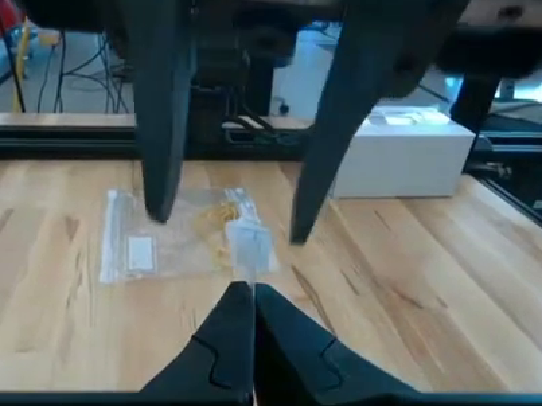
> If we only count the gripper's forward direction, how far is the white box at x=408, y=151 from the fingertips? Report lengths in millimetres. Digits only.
394
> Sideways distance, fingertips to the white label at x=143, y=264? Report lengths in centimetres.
7.3 left
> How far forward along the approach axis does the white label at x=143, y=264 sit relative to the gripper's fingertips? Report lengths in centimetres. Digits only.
25.5
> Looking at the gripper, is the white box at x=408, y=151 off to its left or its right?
right
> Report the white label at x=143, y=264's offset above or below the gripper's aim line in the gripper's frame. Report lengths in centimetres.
10.4 down
